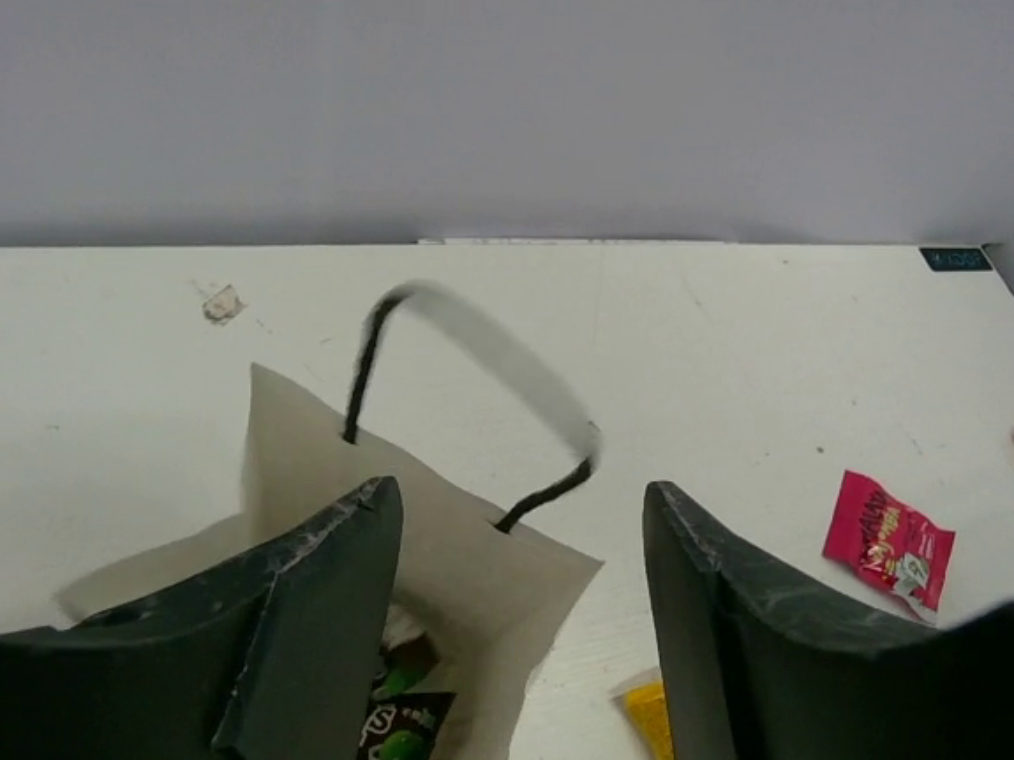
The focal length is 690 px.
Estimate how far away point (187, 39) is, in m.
0.359
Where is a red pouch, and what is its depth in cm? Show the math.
Position in the image: (896, 551)
Edges: (835, 510), (943, 579)
Apparent span = √((943 - 835)² + (579 - 510)²) = 128 px
True span ≈ 10.3 cm
Depth = focal length · true span / apparent span = 690 · 10.3 / 128 = 55.5 cm
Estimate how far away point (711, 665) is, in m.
0.087
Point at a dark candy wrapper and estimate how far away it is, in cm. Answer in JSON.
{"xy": [402, 727], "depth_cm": 35.8}
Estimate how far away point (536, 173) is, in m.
0.524
